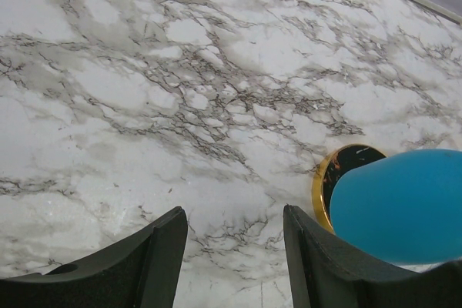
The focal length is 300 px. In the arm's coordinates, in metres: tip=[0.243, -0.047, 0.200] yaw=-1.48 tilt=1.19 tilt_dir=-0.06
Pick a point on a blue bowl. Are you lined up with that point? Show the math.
Blue bowl: at (415, 205)
Spot straight below the gripper: (177, 240)
Offset right in the picture: about 0.115 m
Offset up in the picture: about 0.009 m
Picture right, in the arm's axes = (cos(yaw), sin(yaw)) = (cos(-1.48), sin(-1.48)) = (0.091, -0.996)
Picture up, in the arm's axes = (-sin(yaw), cos(yaw)) = (0.996, 0.091)
Move = offset right * picture right + offset up * picture up = 0.115 * (0.091, -0.996) + 0.009 * (0.996, 0.091) = (0.019, -0.114) m
Target = tip + move = (0.243, -0.047) + (0.019, -0.114) = (0.262, -0.161) m
Distance to move = sqrt(0.019^2 + (-0.114)^2) = 0.116 m
Lined up (within 0.02 m)? 0.116 >= 0.02, so no
